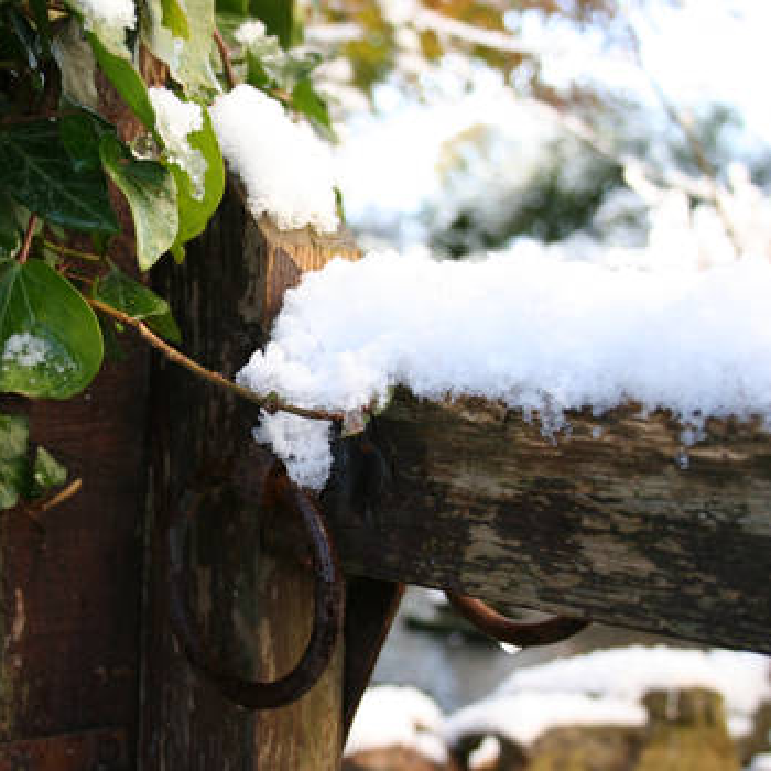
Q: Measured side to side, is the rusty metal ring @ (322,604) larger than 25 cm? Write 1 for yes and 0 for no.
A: 0
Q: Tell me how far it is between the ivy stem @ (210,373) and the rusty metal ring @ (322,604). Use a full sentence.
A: Measured point to point, the ivy stem @ (210,373) and the rusty metal ring @ (322,604) are 12.7 cm apart.
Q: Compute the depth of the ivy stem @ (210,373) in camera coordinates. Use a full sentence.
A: From the viewpoint of this photo, the ivy stem @ (210,373) is 69.1 cm away.
